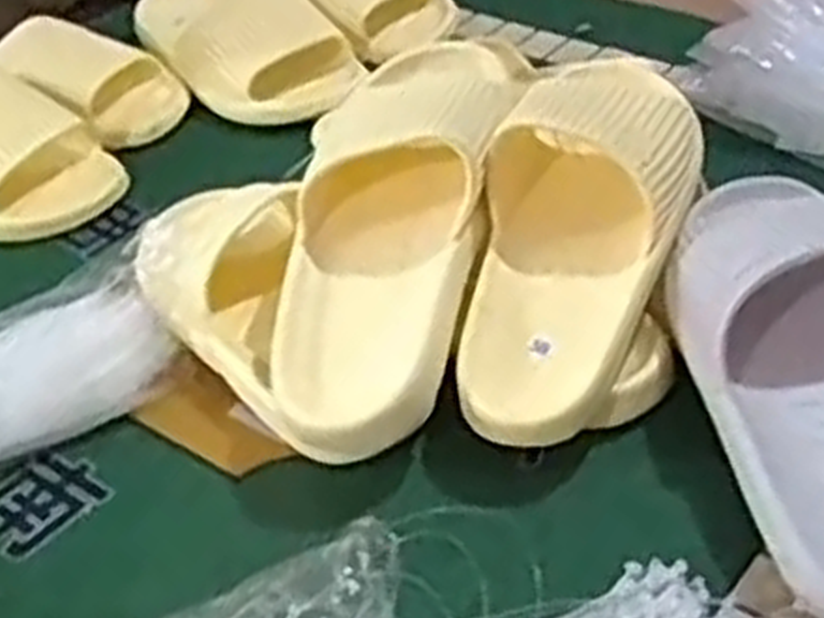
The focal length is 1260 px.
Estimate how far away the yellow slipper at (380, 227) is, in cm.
66.8
